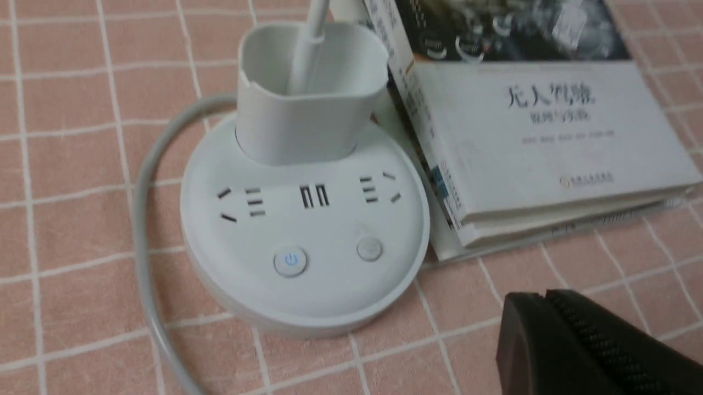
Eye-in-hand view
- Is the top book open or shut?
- Shut
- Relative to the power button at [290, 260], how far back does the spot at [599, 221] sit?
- 9 centimeters
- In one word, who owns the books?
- Unknown
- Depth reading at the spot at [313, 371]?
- 25 centimeters
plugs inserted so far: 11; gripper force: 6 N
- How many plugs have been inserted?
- 11 plugs
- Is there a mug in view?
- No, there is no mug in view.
